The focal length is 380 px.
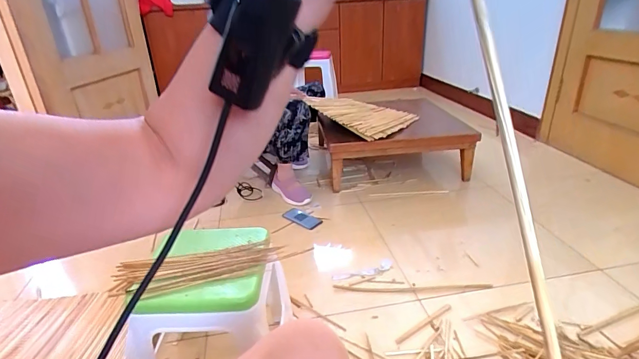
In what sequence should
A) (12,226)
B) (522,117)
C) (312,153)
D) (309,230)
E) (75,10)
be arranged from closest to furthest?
(12,226), (309,230), (75,10), (522,117), (312,153)

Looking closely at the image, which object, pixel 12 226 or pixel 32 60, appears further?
pixel 32 60

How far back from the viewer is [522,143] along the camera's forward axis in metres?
2.13

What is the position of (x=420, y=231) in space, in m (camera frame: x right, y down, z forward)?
(0.446, 0.230, 1.673)

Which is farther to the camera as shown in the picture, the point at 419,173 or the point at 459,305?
the point at 419,173

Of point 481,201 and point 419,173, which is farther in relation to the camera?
point 419,173

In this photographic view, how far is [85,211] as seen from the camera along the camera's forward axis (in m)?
0.25

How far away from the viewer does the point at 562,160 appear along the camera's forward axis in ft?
5.91

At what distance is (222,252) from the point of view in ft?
2.57

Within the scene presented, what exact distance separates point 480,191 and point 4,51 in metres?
2.06

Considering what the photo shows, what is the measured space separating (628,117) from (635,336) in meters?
1.14

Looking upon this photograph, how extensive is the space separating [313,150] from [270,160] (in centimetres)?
47.8

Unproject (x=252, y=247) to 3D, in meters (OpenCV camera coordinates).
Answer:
(-0.139, 0.143, 0.794)

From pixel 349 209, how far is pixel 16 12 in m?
1.49

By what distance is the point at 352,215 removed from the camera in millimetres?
1703

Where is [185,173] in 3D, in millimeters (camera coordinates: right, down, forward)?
(-98, -5, 276)

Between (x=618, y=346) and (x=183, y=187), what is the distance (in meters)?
1.10

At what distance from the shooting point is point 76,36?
5.801 feet

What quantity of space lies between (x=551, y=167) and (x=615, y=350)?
1.08m

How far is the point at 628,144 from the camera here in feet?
5.36

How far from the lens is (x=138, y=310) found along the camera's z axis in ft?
2.22

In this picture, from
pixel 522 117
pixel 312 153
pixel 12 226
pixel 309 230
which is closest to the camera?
pixel 12 226

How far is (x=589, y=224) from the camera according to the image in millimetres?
1345
